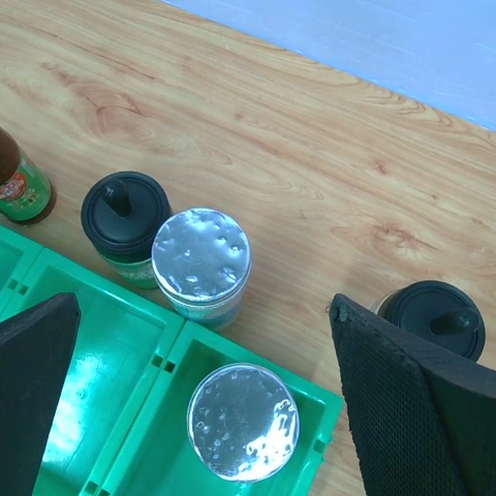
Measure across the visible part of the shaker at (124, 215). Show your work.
Physical span ≈ 7.2 cm
Edge pixels: (114, 269), (134, 171)
Apparent span = √((134 − 114)² + (269 − 171)²) = 100 px
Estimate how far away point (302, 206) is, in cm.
42.2
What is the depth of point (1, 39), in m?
0.489
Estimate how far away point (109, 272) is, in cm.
40.7
